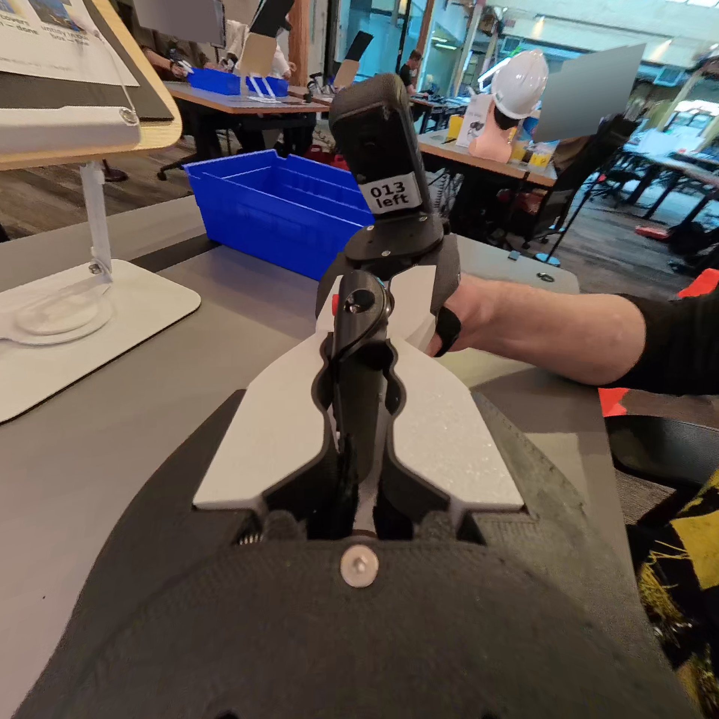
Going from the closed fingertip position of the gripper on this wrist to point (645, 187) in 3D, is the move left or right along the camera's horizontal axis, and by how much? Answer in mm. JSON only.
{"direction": "right", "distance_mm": 4308}

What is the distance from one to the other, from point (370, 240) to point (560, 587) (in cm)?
21.5

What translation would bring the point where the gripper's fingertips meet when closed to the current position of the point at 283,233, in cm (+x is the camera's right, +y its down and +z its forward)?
(-10.5, -16.2, 27.1)

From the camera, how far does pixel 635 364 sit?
0.332m

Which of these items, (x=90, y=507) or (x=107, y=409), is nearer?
(x=90, y=507)

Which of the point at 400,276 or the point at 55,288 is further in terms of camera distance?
the point at 55,288

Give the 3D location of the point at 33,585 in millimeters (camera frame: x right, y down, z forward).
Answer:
(-184, 128, 170)

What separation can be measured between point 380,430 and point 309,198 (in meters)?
0.481

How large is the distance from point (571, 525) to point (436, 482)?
1.02 inches

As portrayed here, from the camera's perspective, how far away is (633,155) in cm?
442.7

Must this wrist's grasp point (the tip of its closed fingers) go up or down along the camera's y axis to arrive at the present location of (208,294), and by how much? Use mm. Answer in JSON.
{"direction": "up", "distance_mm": 73}

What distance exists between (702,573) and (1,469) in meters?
0.518

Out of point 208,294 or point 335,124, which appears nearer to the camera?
point 335,124

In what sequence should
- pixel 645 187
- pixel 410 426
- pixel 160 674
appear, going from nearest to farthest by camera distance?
pixel 160 674 < pixel 410 426 < pixel 645 187

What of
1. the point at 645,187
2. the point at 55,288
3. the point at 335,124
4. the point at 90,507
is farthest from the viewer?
the point at 645,187

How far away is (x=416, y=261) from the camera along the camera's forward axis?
0.203m

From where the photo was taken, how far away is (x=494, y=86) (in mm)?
1285

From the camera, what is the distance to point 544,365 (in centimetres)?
34.0

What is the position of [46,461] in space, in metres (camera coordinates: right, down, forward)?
(-0.225, 0.073, 0.217)

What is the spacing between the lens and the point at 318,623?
43 millimetres

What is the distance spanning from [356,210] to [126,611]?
1.945ft

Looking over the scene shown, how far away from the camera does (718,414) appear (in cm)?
160.9

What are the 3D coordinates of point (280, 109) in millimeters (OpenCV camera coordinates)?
(-540, -1714, 2066)

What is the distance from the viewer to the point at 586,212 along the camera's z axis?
4.248m

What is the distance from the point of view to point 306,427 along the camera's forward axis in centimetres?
8.0

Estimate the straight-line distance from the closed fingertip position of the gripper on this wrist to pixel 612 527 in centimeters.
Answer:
27.7
